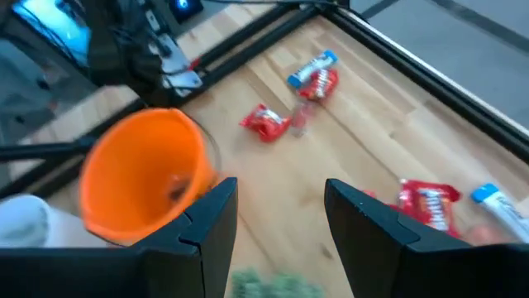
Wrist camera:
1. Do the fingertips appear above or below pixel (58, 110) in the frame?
below
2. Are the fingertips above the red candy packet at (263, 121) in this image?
no
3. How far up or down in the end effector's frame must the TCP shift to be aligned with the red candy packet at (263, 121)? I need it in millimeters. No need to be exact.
down 58 millimeters
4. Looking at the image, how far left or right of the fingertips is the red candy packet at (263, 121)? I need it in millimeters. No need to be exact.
left 11 millimeters
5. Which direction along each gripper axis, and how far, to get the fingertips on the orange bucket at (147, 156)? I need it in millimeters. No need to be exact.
left 181 millimeters / down 96 millimeters / forward 269 millimeters
